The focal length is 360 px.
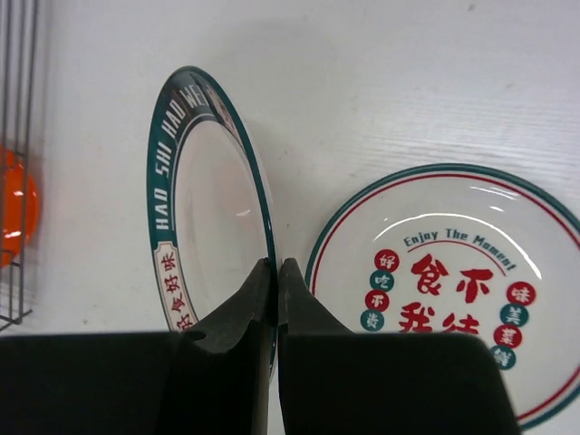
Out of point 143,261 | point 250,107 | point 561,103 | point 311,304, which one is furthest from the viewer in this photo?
point 143,261

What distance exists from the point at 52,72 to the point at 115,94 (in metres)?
0.076

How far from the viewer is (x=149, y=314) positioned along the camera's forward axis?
33.8cm

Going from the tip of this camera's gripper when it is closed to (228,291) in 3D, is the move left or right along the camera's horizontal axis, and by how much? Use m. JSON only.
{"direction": "left", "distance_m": 0.036}

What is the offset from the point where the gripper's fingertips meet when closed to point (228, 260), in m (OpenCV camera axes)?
(-0.035, 0.007, 0.083)

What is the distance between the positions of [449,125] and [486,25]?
0.225ft

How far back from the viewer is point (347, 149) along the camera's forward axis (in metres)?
0.274

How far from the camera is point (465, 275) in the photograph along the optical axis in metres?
0.257

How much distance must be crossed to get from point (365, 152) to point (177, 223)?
14.7cm

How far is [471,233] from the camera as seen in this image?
251 millimetres

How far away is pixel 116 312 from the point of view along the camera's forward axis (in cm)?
34.9

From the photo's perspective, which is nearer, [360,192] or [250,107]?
[360,192]

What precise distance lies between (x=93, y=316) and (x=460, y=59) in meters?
0.396

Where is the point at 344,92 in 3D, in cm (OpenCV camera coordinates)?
(4.0, -9.6, 26.9)

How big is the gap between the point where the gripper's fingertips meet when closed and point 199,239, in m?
0.111

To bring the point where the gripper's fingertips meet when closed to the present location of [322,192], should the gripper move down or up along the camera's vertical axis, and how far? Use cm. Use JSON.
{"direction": "up", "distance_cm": 4.1}

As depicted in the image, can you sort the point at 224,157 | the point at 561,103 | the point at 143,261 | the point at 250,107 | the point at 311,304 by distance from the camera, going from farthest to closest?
1. the point at 143,261
2. the point at 250,107
3. the point at 561,103
4. the point at 224,157
5. the point at 311,304

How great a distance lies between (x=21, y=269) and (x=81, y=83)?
7.79 inches

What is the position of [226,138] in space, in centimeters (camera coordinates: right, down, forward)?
(-3.6, -4.5, 19.7)

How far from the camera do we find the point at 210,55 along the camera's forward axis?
0.294m

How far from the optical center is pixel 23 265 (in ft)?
1.183

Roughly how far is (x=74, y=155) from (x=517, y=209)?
1.240ft

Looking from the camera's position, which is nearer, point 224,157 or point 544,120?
point 224,157

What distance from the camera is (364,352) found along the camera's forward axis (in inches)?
1.27

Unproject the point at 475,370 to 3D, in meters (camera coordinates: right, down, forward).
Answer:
(0.016, 0.013, 0.031)

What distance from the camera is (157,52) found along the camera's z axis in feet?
1.005

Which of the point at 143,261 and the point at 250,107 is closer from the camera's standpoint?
the point at 250,107
